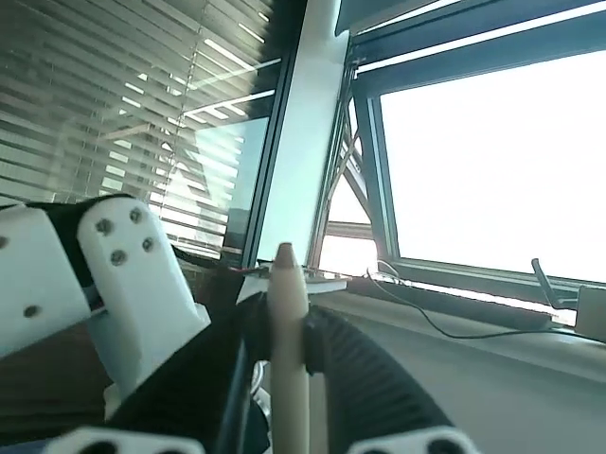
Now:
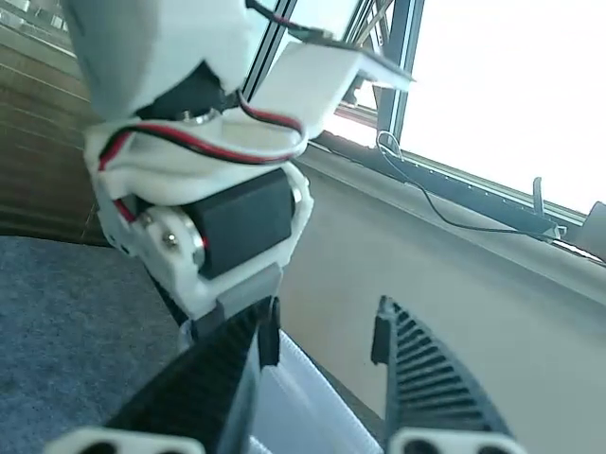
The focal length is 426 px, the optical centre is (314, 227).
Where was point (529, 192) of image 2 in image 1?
[533, 273]
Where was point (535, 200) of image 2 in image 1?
[540, 281]
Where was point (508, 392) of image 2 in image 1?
out of view
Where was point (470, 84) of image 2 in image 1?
[445, 189]
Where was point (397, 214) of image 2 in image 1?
[404, 333]
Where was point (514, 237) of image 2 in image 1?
[515, 338]
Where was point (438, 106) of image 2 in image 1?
[423, 213]
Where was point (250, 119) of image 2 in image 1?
hidden
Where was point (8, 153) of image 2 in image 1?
[42, 357]
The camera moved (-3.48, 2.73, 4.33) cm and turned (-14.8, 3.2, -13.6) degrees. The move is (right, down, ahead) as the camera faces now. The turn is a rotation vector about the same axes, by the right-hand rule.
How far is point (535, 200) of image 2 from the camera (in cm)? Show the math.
Same point in image 1: (540, 281)
Lens distortion: small
Without the rotation = (540, 281) rotated by (14.8, -3.2, 13.6) degrees = (502, 218)
Shift in x = 502 - 535 = -33 px
Pixels from centre = 502 - 314 = 188 px
Depth = (focal length · move right - pixels from centre · move ahead) / shift = (426 · (-3.48) - 188 · 4.33) / (-33) = (-1482.48 - 814.04) / (-33) = -2296.52 / (-33) = 69.6 cm
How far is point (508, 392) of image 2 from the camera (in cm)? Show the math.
Same point in image 1: out of view, so can't triangulate
Estimated depth ≈ 42.7 cm
